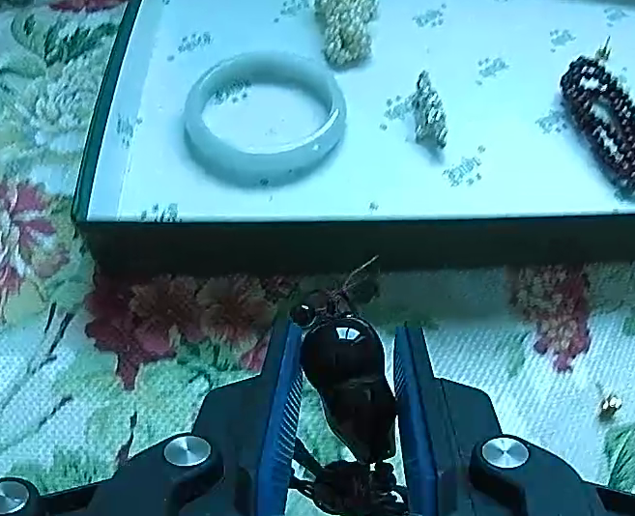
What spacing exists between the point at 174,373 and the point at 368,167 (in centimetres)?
11.3

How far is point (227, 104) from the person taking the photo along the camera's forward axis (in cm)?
25.7

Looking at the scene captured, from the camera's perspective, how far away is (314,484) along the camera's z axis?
0.410ft

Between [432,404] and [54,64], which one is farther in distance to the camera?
[54,64]

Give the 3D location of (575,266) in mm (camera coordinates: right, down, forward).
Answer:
(102, 5, 221)

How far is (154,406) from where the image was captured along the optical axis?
0.611 feet

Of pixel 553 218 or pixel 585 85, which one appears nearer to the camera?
pixel 553 218

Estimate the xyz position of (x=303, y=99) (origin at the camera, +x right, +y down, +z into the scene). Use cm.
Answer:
(-0.7, -7.1, 26.1)

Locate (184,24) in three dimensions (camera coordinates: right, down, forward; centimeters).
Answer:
(-7.1, -12.0, 28.9)

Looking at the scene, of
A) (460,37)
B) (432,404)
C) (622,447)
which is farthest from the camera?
(460,37)

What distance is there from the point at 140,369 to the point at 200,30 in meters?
0.180

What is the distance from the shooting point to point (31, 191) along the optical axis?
22.9 cm

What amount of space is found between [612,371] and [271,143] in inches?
6.42

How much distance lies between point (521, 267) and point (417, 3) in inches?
6.74

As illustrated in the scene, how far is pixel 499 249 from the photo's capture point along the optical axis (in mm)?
206

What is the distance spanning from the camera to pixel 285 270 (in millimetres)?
212

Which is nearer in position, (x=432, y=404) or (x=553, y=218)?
(x=432, y=404)

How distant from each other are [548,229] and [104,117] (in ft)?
0.548

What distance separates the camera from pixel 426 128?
25.0 cm

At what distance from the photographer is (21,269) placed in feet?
0.689

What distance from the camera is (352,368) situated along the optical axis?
4.56 inches

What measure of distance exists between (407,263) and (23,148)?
6.87 inches

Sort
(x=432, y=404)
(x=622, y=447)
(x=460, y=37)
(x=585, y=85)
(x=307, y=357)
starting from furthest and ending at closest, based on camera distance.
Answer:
(x=460, y=37)
(x=585, y=85)
(x=622, y=447)
(x=307, y=357)
(x=432, y=404)
